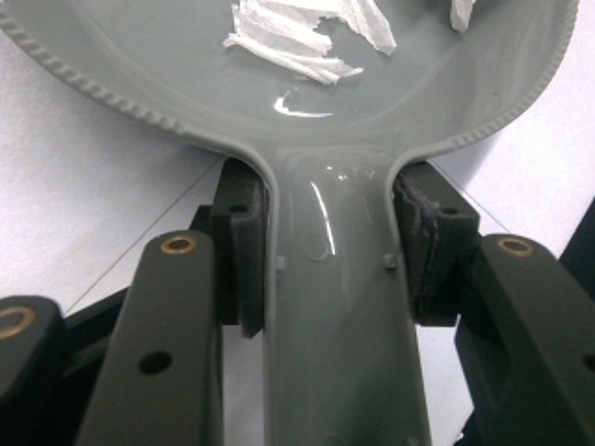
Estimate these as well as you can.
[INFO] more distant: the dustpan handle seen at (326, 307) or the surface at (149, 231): The surface at (149, 231).
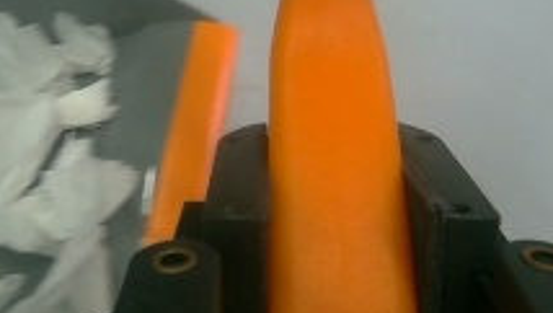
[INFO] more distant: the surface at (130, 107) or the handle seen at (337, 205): The surface at (130, 107).
